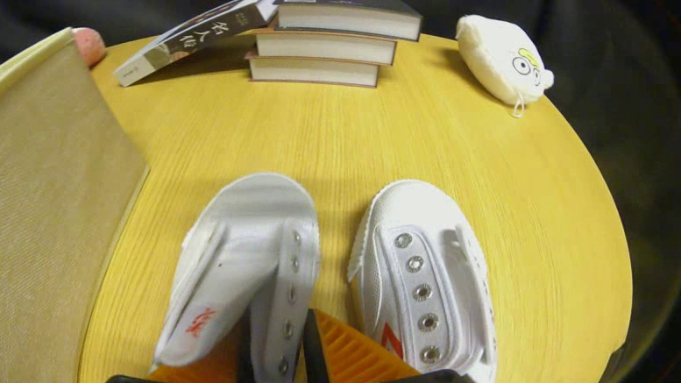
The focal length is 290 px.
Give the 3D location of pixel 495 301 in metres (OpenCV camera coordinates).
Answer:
(0.130, 0.097, 0.190)

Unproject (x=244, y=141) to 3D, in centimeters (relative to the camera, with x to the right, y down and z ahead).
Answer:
(-9.4, -5.8, 27.2)

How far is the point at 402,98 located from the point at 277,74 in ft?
0.527

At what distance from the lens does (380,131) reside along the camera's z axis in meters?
0.294

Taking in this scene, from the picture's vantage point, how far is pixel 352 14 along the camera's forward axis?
0.262 m

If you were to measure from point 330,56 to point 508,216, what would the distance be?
0.275 m

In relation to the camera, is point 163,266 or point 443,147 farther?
point 443,147

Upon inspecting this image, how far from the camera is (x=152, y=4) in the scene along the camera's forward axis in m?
0.444

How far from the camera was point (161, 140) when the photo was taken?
0.880 feet

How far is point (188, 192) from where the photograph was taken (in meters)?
0.230

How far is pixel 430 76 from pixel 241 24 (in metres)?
0.276

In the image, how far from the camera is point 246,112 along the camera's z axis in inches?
11.82

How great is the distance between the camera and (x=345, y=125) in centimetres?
29.4

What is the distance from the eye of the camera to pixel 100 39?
0.371 meters

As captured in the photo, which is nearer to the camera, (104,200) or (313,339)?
(313,339)

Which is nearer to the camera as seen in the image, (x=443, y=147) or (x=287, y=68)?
(x=443, y=147)

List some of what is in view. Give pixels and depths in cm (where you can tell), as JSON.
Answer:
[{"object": "small plush toy", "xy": [503, 58], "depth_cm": 32.6}, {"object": "worktop", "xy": [274, 127], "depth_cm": 28.6}, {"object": "storage box", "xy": [11, 224]}]

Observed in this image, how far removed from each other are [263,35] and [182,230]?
0.259 meters
